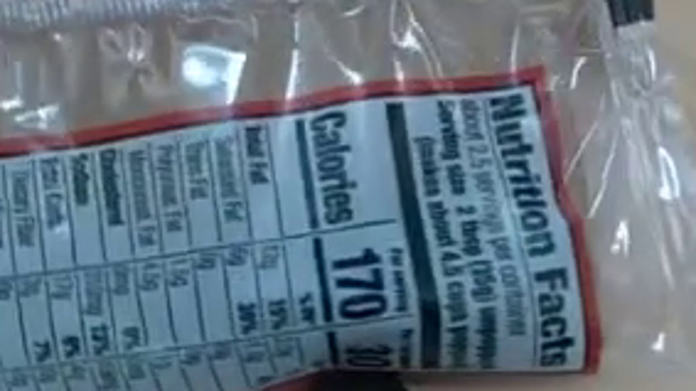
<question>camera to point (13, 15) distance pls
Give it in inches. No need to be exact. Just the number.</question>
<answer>4</answer>
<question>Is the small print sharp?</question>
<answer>No, the small print is blurry and hard to read.</answer>
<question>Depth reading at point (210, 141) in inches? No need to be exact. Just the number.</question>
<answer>4</answer>
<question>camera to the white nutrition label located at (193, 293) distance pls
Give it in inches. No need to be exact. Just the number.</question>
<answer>4</answer>
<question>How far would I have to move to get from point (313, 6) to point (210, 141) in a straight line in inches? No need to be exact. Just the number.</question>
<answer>1</answer>
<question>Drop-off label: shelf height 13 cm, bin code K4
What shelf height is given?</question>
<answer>The shelf height given is 13 cm.</answer>
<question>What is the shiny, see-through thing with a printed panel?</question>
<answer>A clear plastic package</answer>
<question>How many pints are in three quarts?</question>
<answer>There are six pints in three quarts.</answer>
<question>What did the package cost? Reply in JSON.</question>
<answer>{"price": null, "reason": "can't tell from the photo"}</answer>
